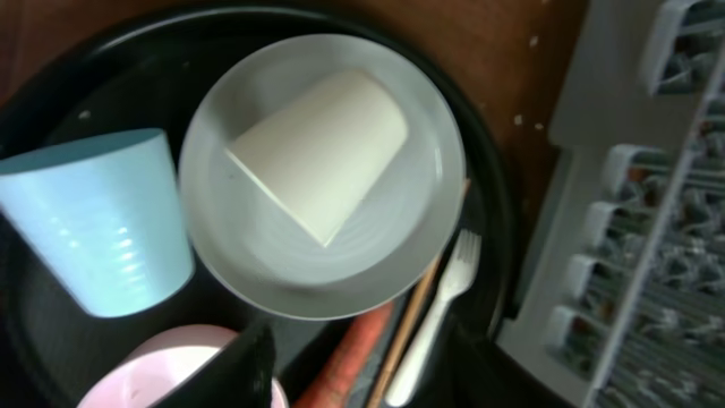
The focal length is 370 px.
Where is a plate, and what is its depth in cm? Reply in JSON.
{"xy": [306, 281], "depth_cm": 26.6}
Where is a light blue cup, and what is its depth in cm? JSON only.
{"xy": [92, 207], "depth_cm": 16.0}
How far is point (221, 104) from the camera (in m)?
0.217
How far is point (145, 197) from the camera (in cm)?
17.5
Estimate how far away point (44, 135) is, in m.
0.203
